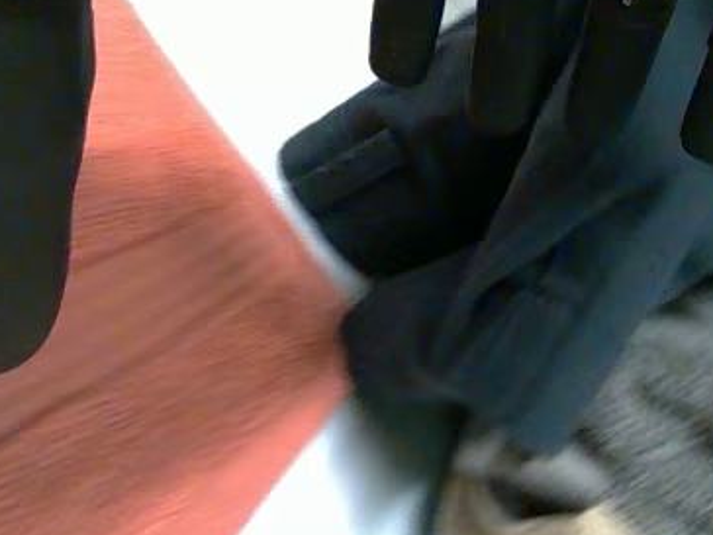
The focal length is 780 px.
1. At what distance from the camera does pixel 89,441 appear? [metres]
0.174 m or so.
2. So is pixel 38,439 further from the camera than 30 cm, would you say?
No.
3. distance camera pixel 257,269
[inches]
About 9.8 in.
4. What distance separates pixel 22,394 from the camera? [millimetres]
Estimated at 168 mm.
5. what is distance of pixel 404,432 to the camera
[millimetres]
Roughly 272 mm from the viewpoint.
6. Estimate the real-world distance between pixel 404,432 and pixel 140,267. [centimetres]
Best guess: 11.3 cm.
